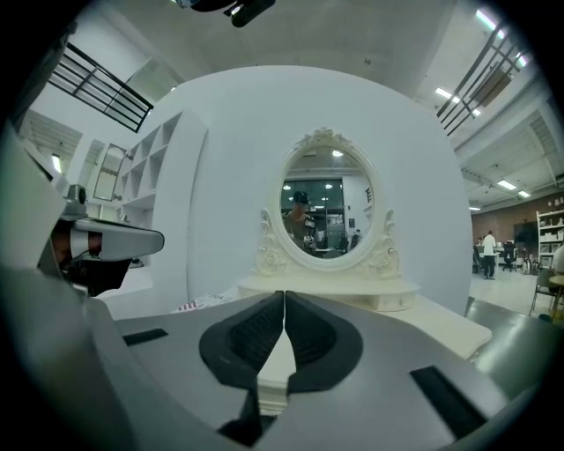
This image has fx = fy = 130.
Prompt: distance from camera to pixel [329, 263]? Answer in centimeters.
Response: Around 53.8 centimeters.

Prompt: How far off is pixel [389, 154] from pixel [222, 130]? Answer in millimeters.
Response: About 1107 millimeters apart.

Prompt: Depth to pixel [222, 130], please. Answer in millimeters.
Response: 817 millimeters, roughly.

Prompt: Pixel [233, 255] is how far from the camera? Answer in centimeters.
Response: Roughly 68.6 centimeters from the viewpoint.

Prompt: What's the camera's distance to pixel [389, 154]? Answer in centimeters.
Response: Pixel [389, 154] sits about 55.6 centimeters away.

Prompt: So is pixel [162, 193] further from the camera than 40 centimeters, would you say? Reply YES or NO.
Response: YES

